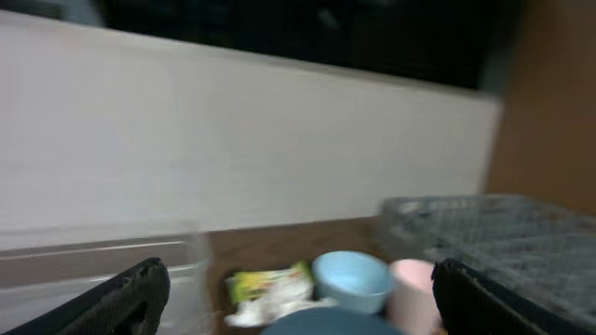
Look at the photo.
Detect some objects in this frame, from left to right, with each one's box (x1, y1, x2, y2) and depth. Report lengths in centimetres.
- clear plastic container: [0, 221, 213, 335]; 41.3 cm
- light blue cup: [313, 251, 395, 314]; 50.2 cm
- gray wire basket: [374, 194, 596, 329]; 54.9 cm
- pink cup: [388, 260, 440, 335]; 38.2 cm

